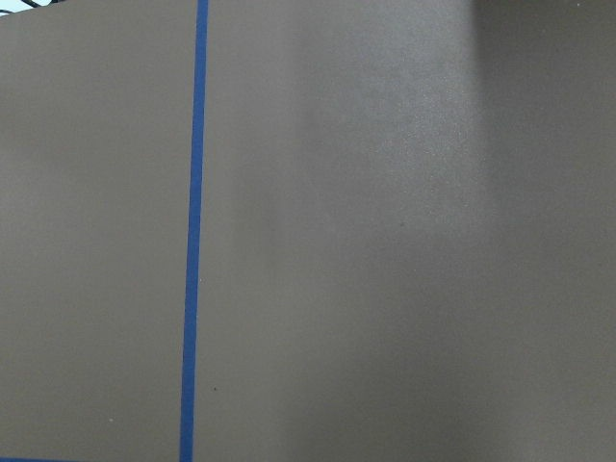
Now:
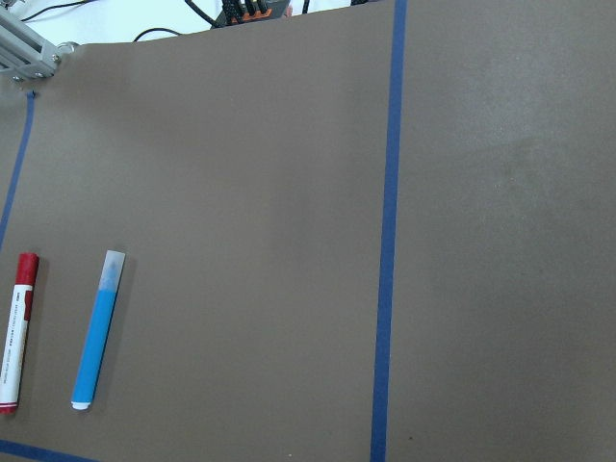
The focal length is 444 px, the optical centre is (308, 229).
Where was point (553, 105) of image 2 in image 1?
[335, 72]
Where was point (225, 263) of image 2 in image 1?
[47, 245]
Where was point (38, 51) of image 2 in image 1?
out of view
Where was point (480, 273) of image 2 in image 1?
[273, 232]
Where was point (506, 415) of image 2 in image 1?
[294, 357]
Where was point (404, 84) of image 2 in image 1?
[208, 57]
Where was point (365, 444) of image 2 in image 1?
[176, 400]
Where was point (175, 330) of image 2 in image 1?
[1, 316]
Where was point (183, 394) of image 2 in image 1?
[11, 376]
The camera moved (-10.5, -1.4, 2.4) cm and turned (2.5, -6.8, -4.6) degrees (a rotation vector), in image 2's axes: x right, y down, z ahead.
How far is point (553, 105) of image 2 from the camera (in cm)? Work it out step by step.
Same point in image 1: (335, 72)
Lens distortion: small
With the camera's turn undone = (335, 72) rotated by (-2.5, 6.8, 4.6) degrees = (400, 96)
Parallax in x = 400 - 553 = -153 px
Pixels from centre = 400 - 308 = 92 px
Depth = (focal length × move right - pixels from centre × move ahead) / parallax = (444 × (-10.5) - 92 × 2.4) / (-153) = (-4662 - 220.8) / (-153) = -4882.8 / (-153) = 31.9 cm
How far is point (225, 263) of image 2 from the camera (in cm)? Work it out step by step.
Same point in image 1: (47, 245)
Lens distortion: small
With the camera's turn undone = (47, 245) rotated by (-2.5, 6.8, 4.6) degrees = (112, 245)
Parallax in x = 112 - 225 = -113 px
Pixels from centre = 112 - 308 = -196 px
Depth = (focal length × move right - pixels from centre × move ahead) / parallax = (444 × (-10.5) - (-196) × 2.4) / (-113) = (-4662 - (-470.4)) / (-113) = -4191.6 / (-113) = 37.1 cm
